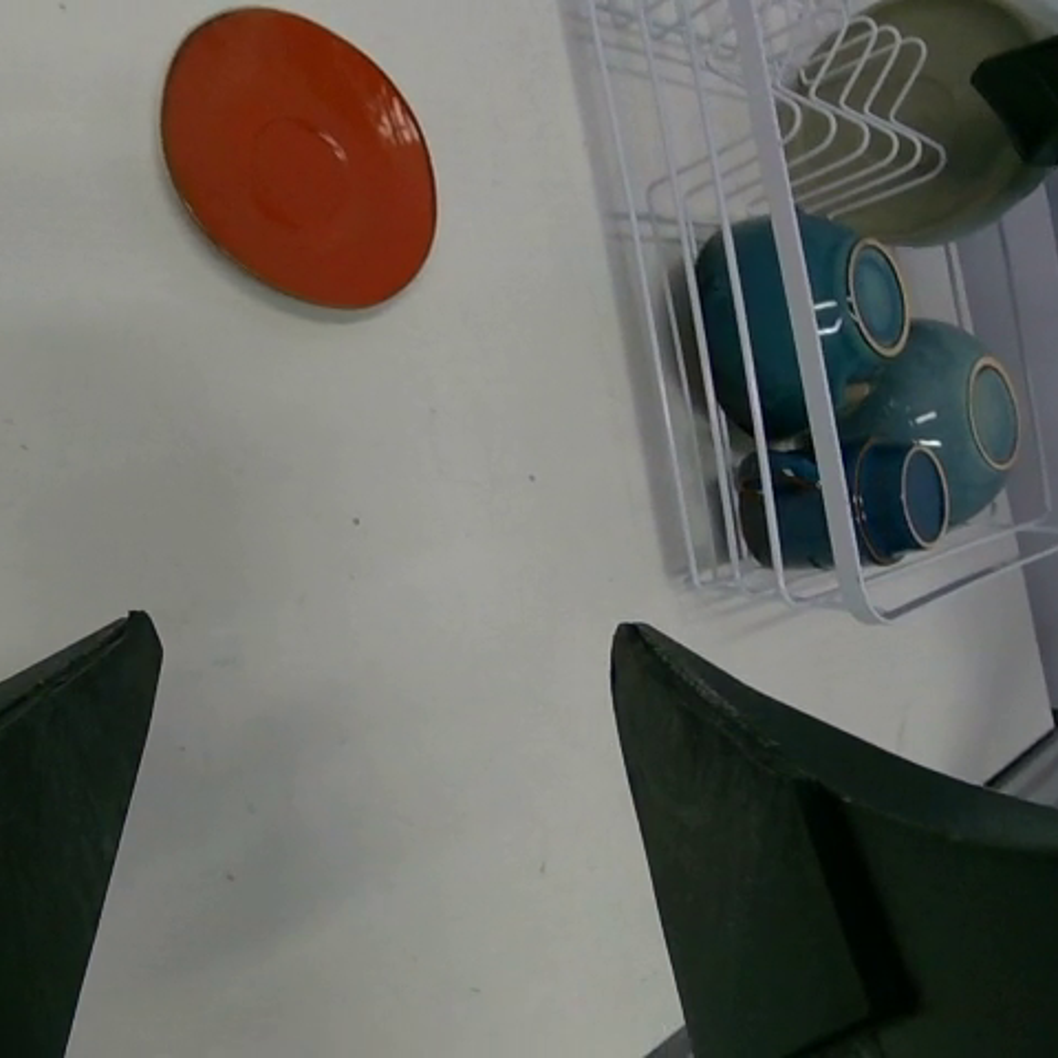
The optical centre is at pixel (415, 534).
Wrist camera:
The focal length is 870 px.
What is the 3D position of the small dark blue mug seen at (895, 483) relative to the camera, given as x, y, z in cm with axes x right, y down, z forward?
(22.2, -2.3, 39.6)
